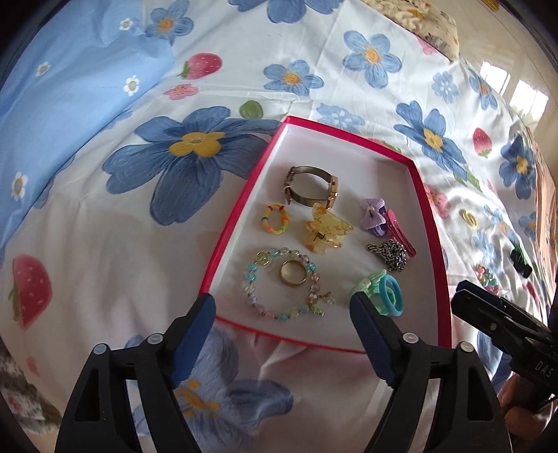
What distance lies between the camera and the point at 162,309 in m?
0.144

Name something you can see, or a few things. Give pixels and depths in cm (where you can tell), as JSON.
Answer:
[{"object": "beaded bracelet", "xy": [279, 286]}, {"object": "watch", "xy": [310, 186], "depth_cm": 24.2}, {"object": "red-rimmed box lid", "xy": [247, 190], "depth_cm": 19.3}, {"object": "metal chain", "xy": [389, 256]}, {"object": "multicoloured bead ring", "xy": [274, 220]}, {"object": "purple bow", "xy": [372, 213], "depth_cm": 21.8}]

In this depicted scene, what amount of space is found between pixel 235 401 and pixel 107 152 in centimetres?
36.9

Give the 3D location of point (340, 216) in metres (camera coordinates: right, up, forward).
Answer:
(0.062, 0.024, 0.225)

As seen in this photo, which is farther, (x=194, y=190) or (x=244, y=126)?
(x=244, y=126)

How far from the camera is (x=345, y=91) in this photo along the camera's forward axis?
438mm

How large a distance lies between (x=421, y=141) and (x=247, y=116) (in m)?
0.453

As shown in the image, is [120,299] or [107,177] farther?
[107,177]

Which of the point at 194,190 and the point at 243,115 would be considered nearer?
the point at 194,190

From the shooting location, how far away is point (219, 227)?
0.640ft

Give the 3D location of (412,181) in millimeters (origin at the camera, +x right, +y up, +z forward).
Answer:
(197, 87, 277)

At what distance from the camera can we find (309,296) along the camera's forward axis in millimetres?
169

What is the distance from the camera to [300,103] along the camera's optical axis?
1.311ft

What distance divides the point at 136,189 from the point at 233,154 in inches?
5.23

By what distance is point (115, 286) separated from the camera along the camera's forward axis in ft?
0.479

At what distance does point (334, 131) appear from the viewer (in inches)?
11.40

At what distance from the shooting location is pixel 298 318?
0.515 feet

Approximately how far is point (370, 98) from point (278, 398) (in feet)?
2.071
